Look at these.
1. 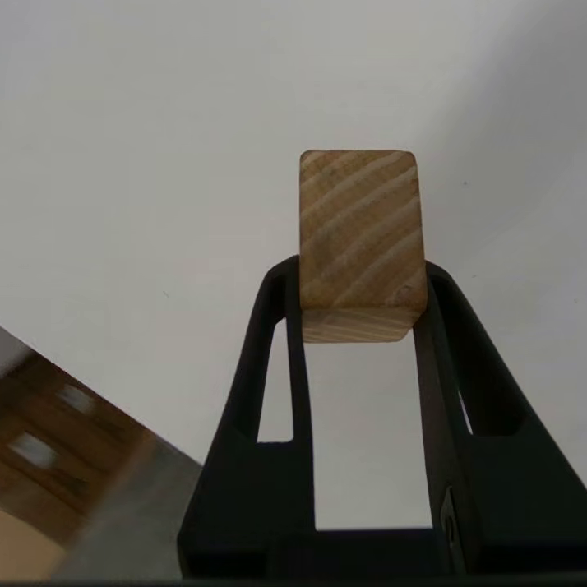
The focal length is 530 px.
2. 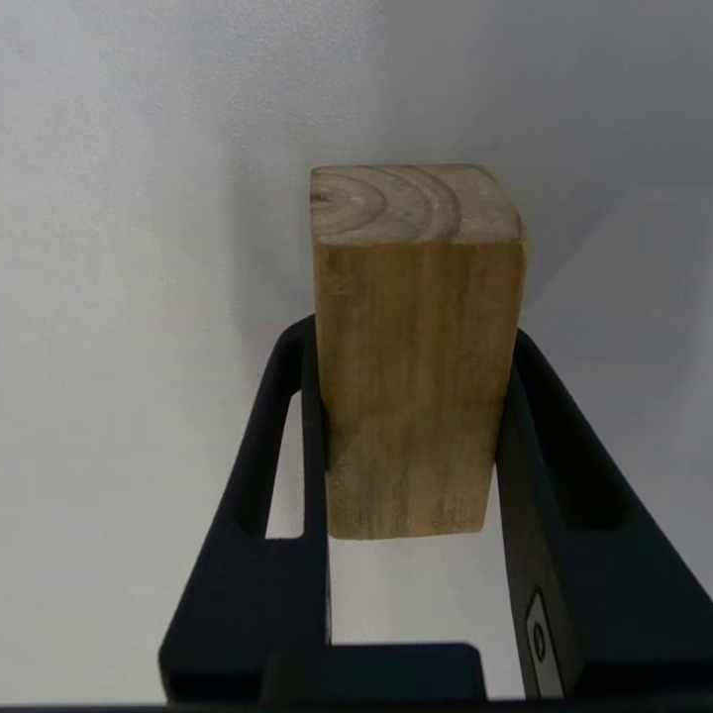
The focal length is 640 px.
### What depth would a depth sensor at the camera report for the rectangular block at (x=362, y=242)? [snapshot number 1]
Around 11.0 cm.

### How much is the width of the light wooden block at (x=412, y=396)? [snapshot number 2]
Around 2.8 cm.

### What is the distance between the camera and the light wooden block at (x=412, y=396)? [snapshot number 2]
Around 9.6 cm.

